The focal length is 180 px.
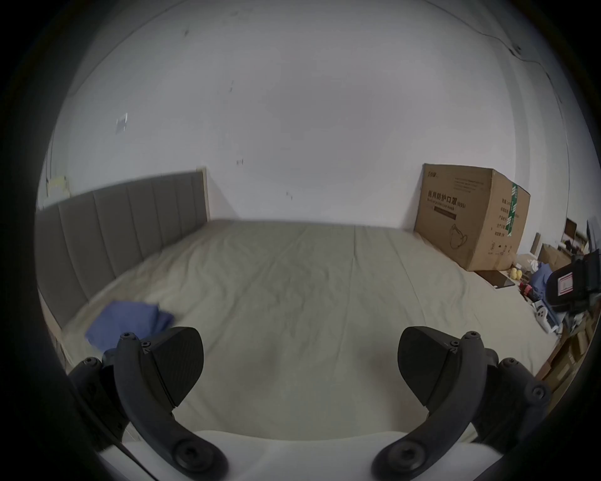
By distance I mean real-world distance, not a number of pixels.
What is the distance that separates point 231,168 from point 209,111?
0.46 m

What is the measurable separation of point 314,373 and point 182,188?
1035mm

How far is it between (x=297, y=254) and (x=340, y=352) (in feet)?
1.48

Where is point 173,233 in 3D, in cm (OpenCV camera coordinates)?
(-67.0, -4.0, 78.0)

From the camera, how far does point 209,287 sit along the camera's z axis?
0.48m

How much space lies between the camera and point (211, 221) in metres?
1.13

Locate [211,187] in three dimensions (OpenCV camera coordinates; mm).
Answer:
(-631, -376, 1114)

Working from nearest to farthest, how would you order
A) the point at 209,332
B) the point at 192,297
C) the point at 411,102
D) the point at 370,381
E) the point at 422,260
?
the point at 370,381
the point at 209,332
the point at 192,297
the point at 422,260
the point at 411,102

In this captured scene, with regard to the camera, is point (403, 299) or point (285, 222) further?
point (285, 222)

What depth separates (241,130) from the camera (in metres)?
0.97

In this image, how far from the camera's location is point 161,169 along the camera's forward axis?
3.453 ft

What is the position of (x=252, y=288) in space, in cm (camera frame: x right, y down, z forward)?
(-14.1, 13.8, 49.5)

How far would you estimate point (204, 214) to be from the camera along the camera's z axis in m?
1.09

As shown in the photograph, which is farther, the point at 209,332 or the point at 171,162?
the point at 171,162

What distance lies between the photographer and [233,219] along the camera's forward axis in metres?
1.17

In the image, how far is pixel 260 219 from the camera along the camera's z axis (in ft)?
3.90

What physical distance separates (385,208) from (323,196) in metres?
0.44

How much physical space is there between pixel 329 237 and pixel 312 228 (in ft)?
0.49

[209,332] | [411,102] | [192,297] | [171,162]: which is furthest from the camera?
[171,162]

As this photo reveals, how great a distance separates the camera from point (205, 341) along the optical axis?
0.998 ft

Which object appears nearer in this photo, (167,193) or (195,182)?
(167,193)

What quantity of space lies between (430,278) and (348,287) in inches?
13.72

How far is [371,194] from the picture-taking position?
1088 millimetres
